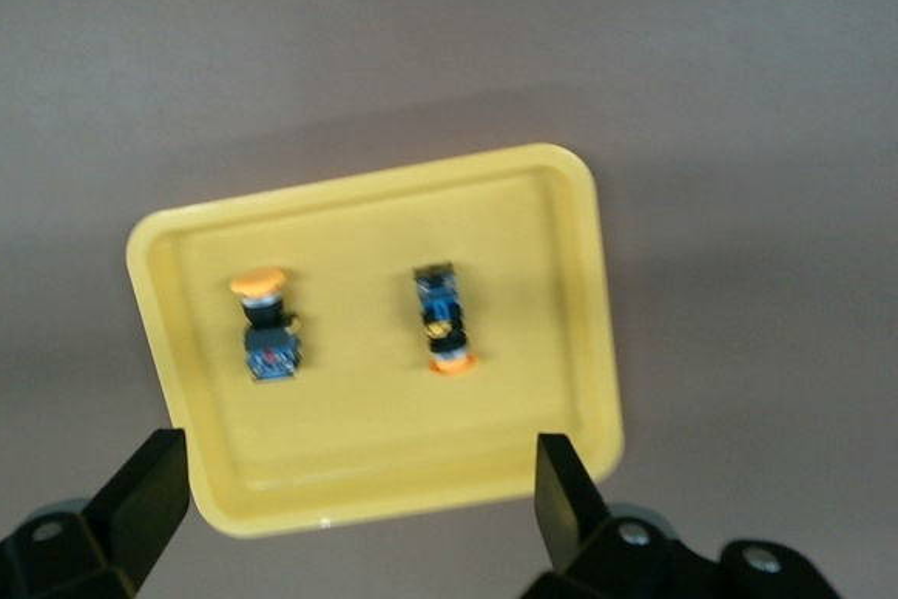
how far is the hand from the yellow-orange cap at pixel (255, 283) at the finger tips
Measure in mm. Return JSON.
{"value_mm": 285}
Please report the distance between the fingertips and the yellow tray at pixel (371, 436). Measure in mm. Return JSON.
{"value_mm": 335}
